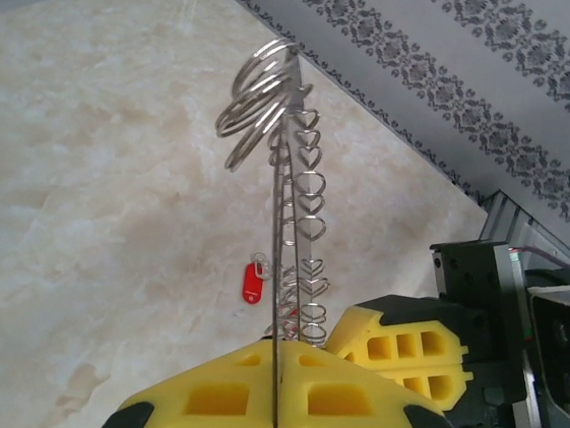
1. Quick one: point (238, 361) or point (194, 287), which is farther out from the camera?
Point (194, 287).
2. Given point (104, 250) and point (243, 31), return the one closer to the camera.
Point (104, 250).
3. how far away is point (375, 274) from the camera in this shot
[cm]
52.8 cm.
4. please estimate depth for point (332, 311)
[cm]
47.5 cm.
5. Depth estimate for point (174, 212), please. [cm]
45.9 cm.
